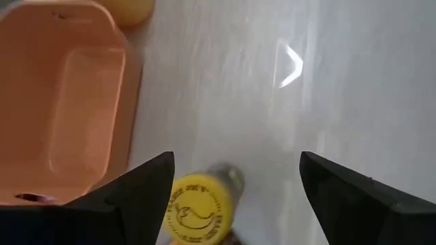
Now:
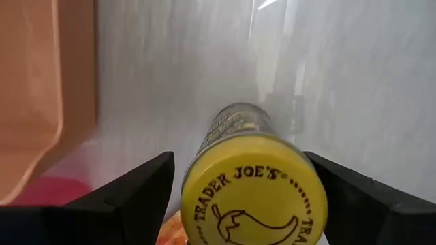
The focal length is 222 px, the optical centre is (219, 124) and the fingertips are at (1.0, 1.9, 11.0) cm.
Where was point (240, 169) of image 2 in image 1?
[188, 186]
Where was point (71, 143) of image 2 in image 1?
[108, 181]
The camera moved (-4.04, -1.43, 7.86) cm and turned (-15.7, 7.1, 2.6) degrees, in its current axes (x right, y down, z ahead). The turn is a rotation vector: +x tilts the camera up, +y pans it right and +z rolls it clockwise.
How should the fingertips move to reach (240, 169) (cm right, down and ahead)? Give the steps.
Match in image 1: (188, 186)
Lens distortion: small
Without the rotation = (188, 186) rotated by (15.7, -7.1, -2.6) degrees = (162, 126)
Parallax in x = 162 - 240 = -78 px
Pixels from centre = 162 - 219 = -57 px
Depth = (focal length * move right - pixels from centre * move ahead) / parallax = (222 * (-4.04) - (-57) * 7.86) / (-78) = (-896.88 - (-448.02)) / (-78) = -448.86 / (-78) = 5.8 cm
Right of the camera = (x - centre x) * depth / focal length = (240 - 219) * 5.8 / 222 = 0.5 cm
Down from the camera = (y - centre y) * depth / focal length = (169 - 124) * 5.8 / 222 = 1.2 cm
From the fingertips = (right, down, depth) - fingertips = (0.5, 1.2, 5.8) - (1.0, 1.9, 11.0) = (-0.5, -0.7, -5.2) cm
Between the fingers? no
